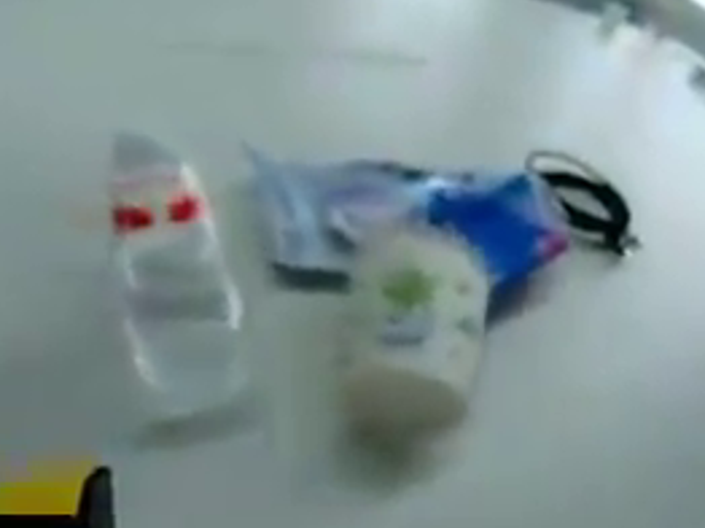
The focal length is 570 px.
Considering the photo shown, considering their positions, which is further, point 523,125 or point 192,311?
point 523,125

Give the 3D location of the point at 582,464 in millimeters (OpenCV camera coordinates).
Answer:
(117, 106, 268)

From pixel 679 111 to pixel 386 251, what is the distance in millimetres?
908

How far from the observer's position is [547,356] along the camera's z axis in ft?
1.070

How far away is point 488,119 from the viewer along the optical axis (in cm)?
58.3

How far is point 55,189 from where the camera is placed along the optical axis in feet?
1.062

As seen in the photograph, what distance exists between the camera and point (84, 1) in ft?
1.861

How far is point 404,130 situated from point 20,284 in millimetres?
355

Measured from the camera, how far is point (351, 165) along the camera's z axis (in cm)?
41.0

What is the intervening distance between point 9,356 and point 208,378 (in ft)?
0.326

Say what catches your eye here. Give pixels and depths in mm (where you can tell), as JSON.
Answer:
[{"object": "big white table", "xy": [33, 106], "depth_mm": 384}, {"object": "coiled black cable", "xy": [587, 200]}, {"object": "clear water bottle", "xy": [168, 286]}, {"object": "white bottle", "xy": [418, 324], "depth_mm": 240}, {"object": "blue plastic packet", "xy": [407, 206]}]

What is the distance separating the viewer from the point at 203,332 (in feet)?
0.810

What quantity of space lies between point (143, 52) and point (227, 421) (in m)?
0.401

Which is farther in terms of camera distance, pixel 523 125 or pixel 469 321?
pixel 523 125

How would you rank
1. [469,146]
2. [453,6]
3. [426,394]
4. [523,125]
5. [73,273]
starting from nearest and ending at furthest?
[426,394] → [73,273] → [469,146] → [523,125] → [453,6]

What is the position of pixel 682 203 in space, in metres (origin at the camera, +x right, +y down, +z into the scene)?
(0.371, -0.065, 0.567)

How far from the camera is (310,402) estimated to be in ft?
0.863

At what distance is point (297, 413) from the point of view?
257mm
